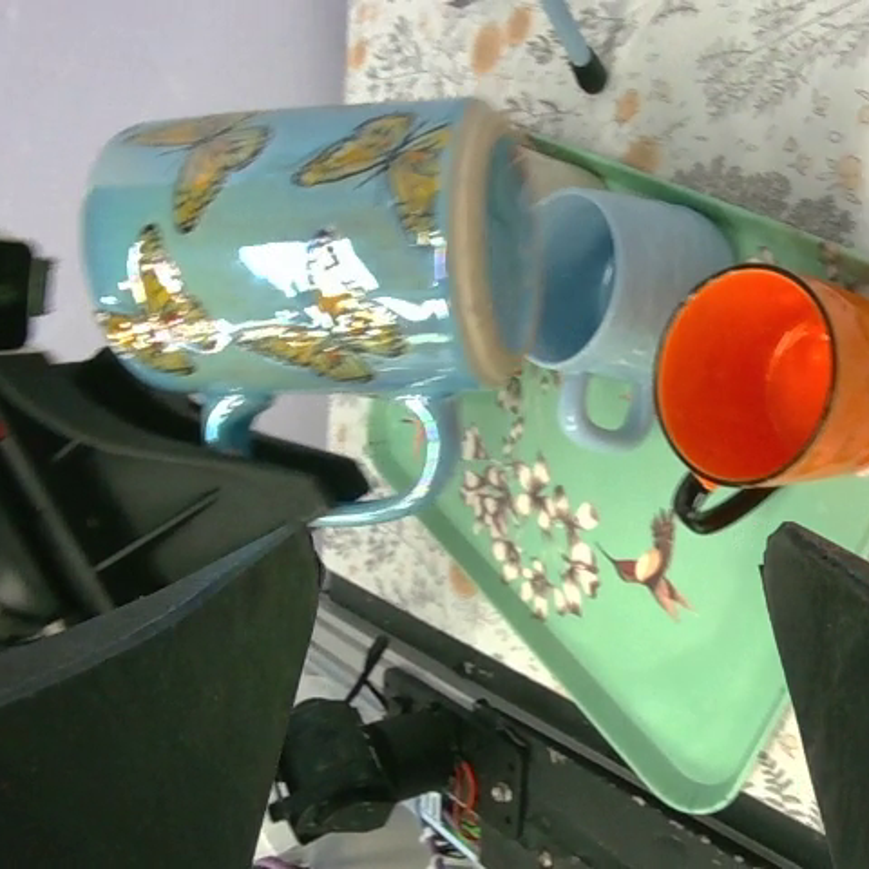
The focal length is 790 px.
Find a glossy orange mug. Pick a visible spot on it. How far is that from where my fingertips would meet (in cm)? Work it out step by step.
Where the fingertips would meet: at (539, 540), depth ≈ 14.9 cm
Glossy orange mug: at (788, 372), depth ≈ 38.1 cm
Forward = object depth - fingertip depth = 38.1 - 14.9 = 23.2 cm
Right of the fingertips ≈ 12.0 cm
Down from the fingertips ≈ -5.3 cm
Straight-line distance = √(forward² + right² + down²) = √(23.2² + 12.0² + (-5.3)²) = 26.7 cm
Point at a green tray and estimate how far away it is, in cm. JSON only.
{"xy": [672, 678], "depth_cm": 45.1}
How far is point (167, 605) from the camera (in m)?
0.101
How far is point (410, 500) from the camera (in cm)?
23.7
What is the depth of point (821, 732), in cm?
11.9
